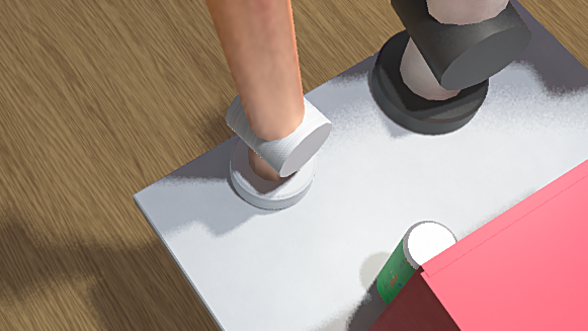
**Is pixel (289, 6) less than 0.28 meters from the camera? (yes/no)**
no

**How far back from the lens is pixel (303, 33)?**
1.897 meters

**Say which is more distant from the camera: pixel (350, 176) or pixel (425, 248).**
pixel (350, 176)

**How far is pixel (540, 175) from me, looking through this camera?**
0.849 meters

